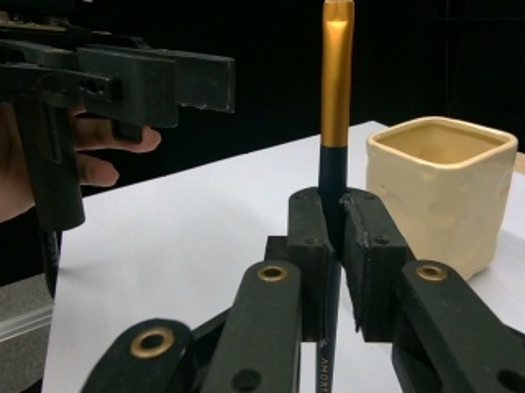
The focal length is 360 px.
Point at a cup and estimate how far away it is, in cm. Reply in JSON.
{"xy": [455, 148], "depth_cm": 28.2}
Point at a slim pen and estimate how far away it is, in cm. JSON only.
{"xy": [333, 23], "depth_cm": 7.4}
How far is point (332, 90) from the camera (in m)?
0.077
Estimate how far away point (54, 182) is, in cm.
20.0
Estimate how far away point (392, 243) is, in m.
0.068
